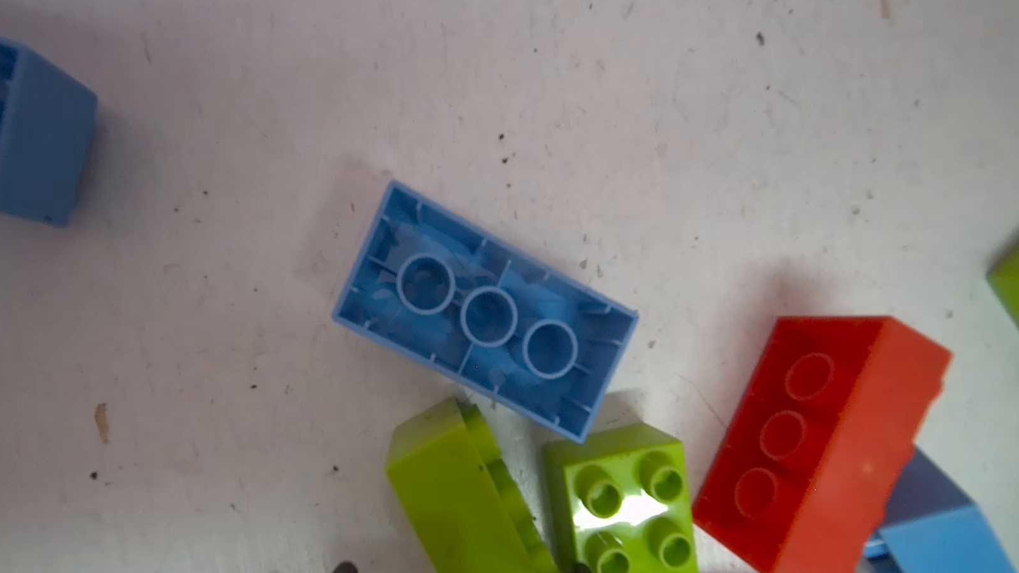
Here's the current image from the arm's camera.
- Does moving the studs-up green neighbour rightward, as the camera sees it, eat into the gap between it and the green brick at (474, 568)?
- No
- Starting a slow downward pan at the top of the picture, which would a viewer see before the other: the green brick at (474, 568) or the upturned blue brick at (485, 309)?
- The upturned blue brick
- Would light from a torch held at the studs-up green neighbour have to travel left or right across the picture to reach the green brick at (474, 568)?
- Left
